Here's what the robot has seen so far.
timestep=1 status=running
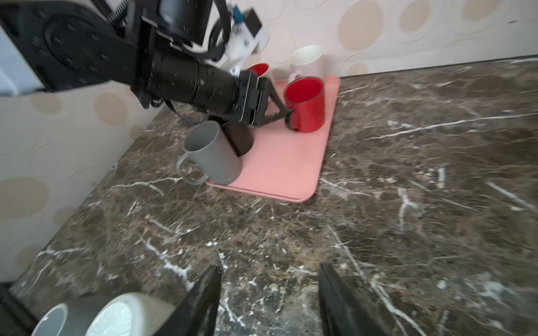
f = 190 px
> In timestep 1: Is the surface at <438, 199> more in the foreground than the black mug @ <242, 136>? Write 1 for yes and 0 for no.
1
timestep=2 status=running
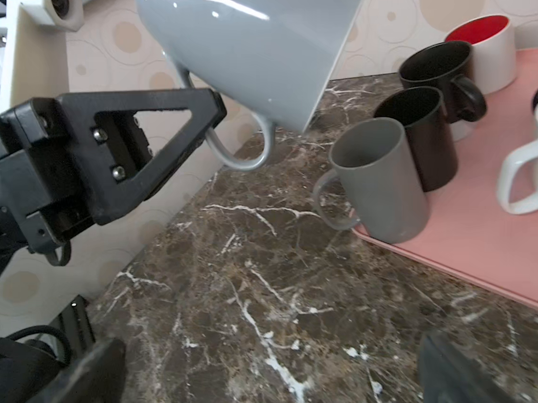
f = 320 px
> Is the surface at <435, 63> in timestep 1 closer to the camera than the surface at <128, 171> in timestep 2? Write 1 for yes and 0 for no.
0
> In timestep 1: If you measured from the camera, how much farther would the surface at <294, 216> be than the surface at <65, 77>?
roughly 182mm
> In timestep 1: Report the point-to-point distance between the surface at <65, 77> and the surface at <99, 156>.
roughly 641mm
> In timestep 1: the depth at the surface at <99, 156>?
roughly 646mm
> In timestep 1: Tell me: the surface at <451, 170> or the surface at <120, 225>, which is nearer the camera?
the surface at <451, 170>
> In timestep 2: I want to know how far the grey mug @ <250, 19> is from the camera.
roughly 132mm
